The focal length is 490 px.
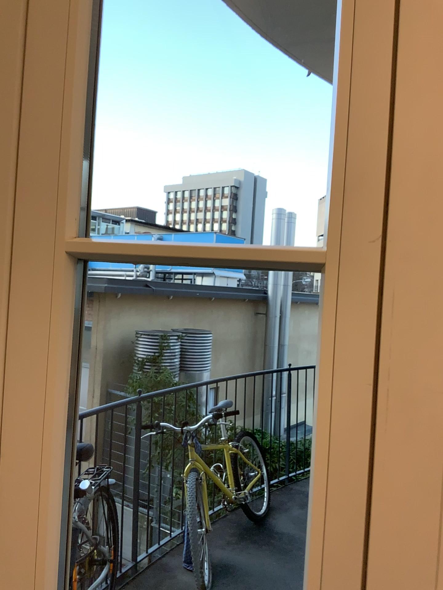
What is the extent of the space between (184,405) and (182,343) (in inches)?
12.0

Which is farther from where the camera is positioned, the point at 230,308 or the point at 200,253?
the point at 230,308

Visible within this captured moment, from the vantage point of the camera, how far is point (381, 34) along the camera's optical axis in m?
0.61

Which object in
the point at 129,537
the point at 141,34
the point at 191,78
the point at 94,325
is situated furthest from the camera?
the point at 191,78

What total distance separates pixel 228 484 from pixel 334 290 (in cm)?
262

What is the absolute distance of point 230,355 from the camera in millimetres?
2877

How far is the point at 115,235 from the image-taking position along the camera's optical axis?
5.08 feet

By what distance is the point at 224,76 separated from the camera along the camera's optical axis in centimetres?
249

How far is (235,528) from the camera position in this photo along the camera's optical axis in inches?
130

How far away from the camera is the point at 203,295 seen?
2.39m

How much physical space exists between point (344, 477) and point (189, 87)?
181 centimetres

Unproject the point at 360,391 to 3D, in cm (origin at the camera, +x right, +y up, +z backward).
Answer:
(17, -13, -60)

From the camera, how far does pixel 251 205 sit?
129 inches

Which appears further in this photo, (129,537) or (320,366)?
(129,537)

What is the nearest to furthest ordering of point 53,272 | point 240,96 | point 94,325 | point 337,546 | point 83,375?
point 337,546 < point 53,272 < point 83,375 < point 94,325 < point 240,96

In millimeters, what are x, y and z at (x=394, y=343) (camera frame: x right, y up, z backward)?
(208, -66, -591)

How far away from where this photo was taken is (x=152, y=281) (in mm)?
1796

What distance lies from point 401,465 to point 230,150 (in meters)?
2.33

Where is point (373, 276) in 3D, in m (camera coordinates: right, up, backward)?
(0.19, 0.01, -0.60)

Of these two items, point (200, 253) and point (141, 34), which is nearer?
point (200, 253)

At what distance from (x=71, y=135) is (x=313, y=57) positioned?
364 cm

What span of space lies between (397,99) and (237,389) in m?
2.45

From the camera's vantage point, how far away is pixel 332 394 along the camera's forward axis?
606 millimetres
